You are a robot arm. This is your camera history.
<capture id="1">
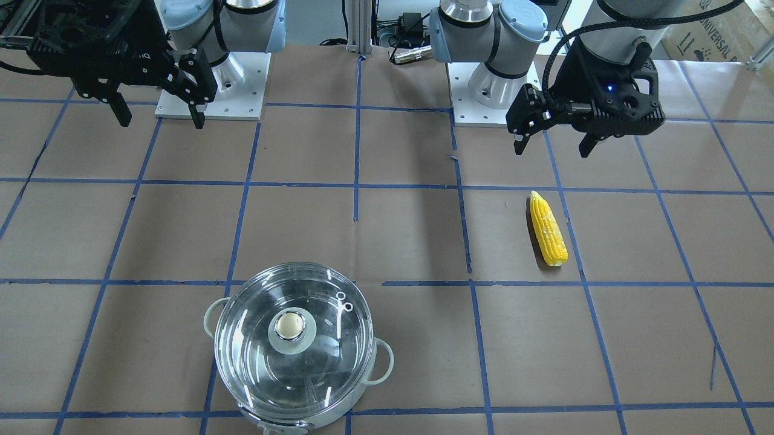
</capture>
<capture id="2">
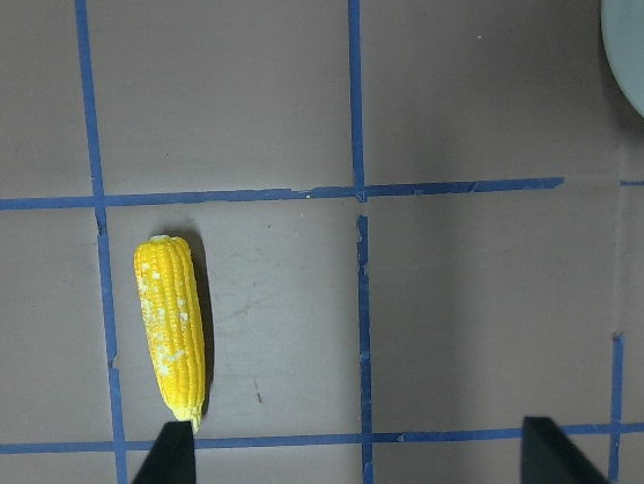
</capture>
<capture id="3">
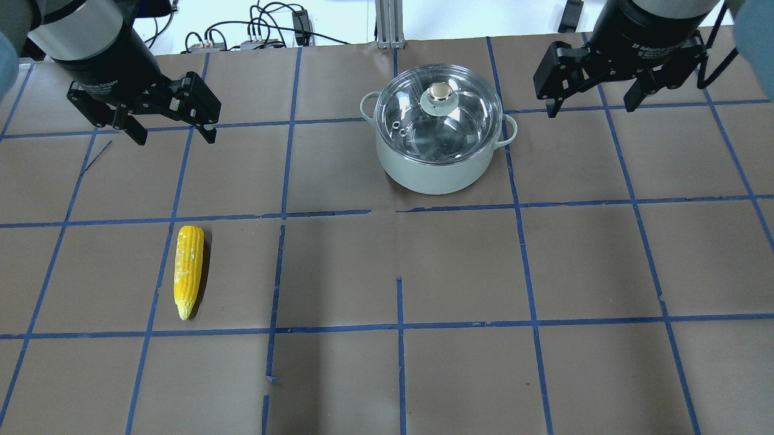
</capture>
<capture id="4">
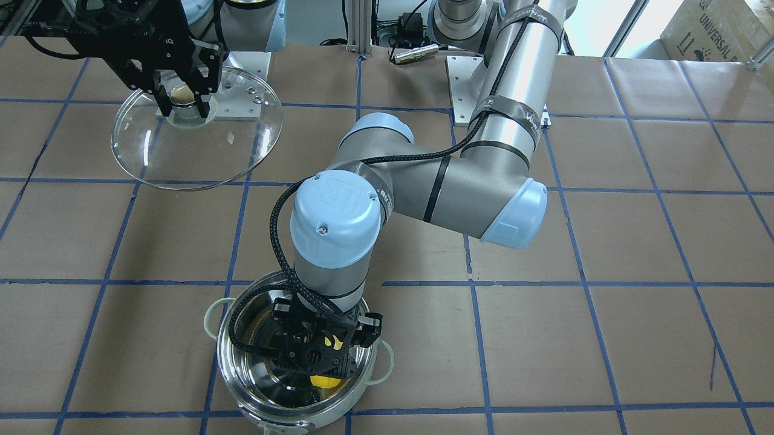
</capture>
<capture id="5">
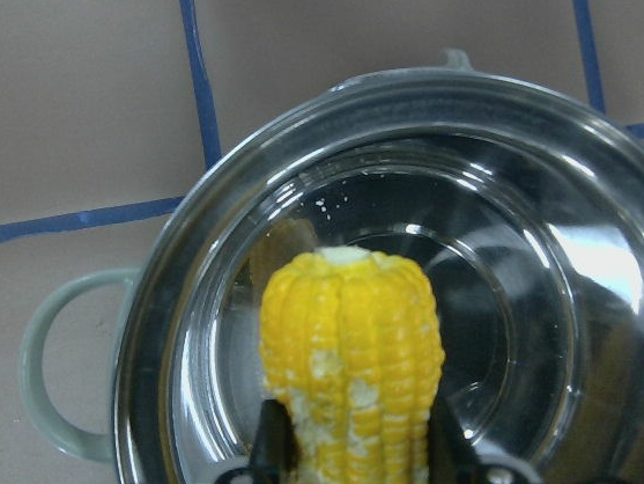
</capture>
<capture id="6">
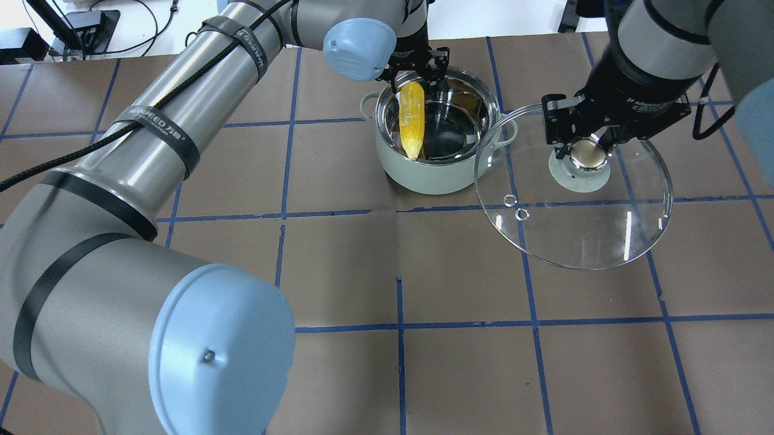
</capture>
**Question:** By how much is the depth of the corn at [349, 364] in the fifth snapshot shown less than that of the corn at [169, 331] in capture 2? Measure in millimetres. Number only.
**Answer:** 315

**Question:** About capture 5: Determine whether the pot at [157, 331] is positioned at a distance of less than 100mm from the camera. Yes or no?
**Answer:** no

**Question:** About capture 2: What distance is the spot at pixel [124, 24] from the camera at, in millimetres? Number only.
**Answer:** 464

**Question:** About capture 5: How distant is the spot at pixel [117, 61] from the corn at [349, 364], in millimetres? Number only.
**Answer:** 248

